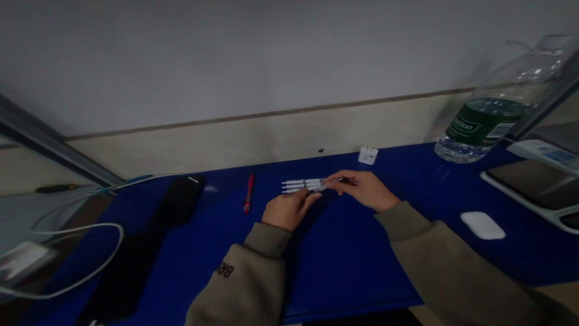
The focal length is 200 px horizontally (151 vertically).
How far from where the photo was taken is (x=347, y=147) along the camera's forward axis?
54.6 cm

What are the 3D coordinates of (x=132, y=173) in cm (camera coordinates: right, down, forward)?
(-43.6, 3.8, 57.6)

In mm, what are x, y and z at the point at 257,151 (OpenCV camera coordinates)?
(-87, -43, 549)

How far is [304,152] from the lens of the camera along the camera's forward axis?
55.4 cm

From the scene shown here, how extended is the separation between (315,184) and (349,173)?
0.375 ft

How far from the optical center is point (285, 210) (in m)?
0.344

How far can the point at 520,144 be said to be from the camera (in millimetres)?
463

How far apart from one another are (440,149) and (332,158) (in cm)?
27.2

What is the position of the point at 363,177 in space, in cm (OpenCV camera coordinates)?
(13.5, 3.5, 35.6)

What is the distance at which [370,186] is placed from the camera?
0.346 metres

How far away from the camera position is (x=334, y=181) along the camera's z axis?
36.9 cm

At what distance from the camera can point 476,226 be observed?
13.31 inches

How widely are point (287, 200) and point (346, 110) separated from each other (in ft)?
1.018

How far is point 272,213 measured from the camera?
14.10 inches

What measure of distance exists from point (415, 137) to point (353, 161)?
0.657ft

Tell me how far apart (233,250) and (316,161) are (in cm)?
33.4

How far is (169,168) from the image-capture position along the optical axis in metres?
0.574
